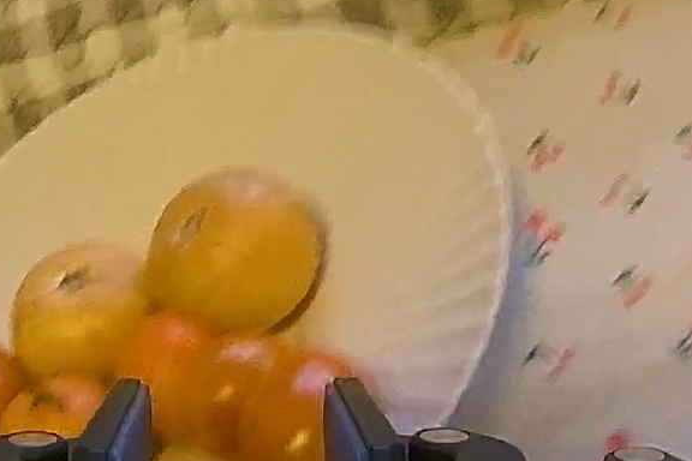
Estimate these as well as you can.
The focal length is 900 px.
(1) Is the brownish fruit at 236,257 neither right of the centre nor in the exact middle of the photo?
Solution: yes
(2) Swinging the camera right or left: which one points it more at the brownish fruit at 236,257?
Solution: left
